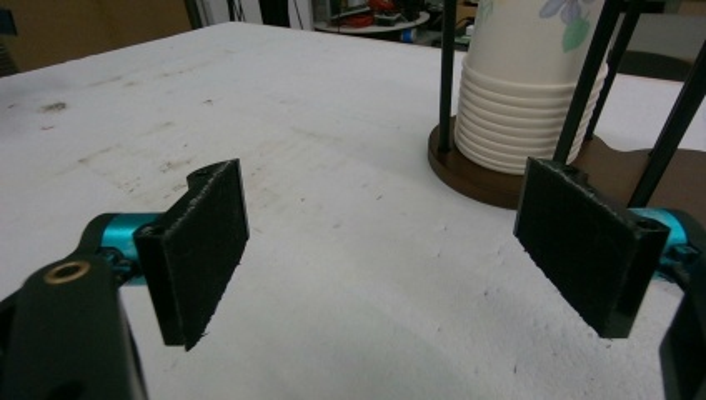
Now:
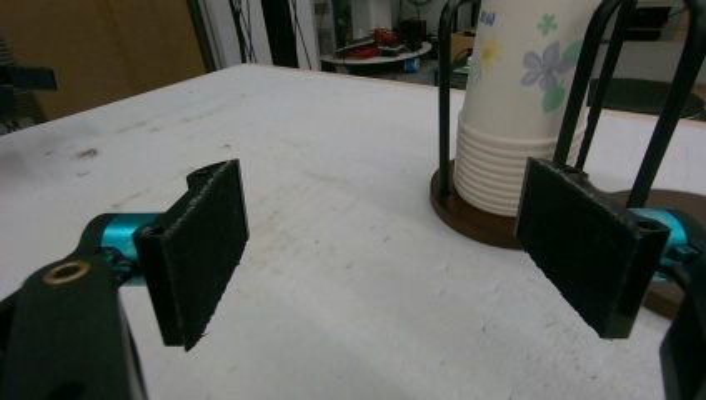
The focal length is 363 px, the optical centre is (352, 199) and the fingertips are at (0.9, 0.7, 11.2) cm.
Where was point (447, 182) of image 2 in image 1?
[447, 139]
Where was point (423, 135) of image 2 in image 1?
[422, 94]
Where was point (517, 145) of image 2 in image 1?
[528, 91]
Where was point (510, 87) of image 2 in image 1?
[526, 20]
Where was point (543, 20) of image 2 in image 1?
out of view
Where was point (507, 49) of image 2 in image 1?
out of view
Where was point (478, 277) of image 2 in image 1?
[480, 238]
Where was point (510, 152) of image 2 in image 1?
[520, 99]
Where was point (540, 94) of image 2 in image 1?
[560, 28]
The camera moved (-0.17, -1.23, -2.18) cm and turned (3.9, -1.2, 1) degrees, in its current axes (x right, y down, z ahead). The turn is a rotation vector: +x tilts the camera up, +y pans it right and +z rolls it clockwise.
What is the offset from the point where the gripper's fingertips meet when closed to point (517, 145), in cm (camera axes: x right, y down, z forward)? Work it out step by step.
Match in image 1: (528, 91)
Lens distortion: small
With the camera's turn undone = (528, 91) rotated by (-3.9, 1.2, -1) degrees = (533, 113)
Parallax in y = 113 - 145 = -32 px
Pixels from centre = 113 - 199 = -86 px
Depth = (focal length · move down - pixels from centre · move ahead) / parallax = (363 · (-1.23) - (-86) · (-2.18)) / (-32) = (-446.49 - 187.48) / (-32) = -633.97 / (-32) = 19.8 cm
Right of the camera = (x - centre x) · depth / focal length = (517 - 352) · 19.8 / 363 = 9.0 cm
Down from the camera = (y - centre y) · depth / focal length = (145 - 199) · 19.8 / 363 = -2.9 cm
From the fingertips = (right, down, depth) - fingertips = (9.0, -2.9, 19.8) - (0.9, 0.7, 11.2) = (8.1, -3.6, 8.6) cm
Is that point where the fingertips would close? no
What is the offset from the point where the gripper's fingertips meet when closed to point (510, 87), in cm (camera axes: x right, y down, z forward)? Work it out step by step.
Match in image 1: (526, 20)
Lens distortion: small
With the camera's turn undone = (526, 20) rotated by (-3.9, 1.2, -1) degrees = (527, 45)
Parallax in y = 45 - 87 = -42 px
Pixels from centre = 45 - 199 = -154 px
Depth = (focal length · move down - pixels from centre · move ahead) / parallax = (363 · (-1.23) - (-154) · (-2.18)) / (-42) = (-446.49 - 335.72) / (-42) = -782.21 / (-42) = 18.6 cm
Right of the camera = (x - centre x) · depth / focal length = (510 - 352) · 18.6 / 363 = 8.1 cm
Down from the camera = (y - centre y) · depth / focal length = (87 - 199) · 18.6 / 363 = -5.7 cm
From the fingertips = (right, down, depth) - fingertips = (8.1, -5.7, 18.6) - (0.9, 0.7, 11.2) = (7.2, -6.4, 7.4) cm
Is that point where the fingertips would close? no
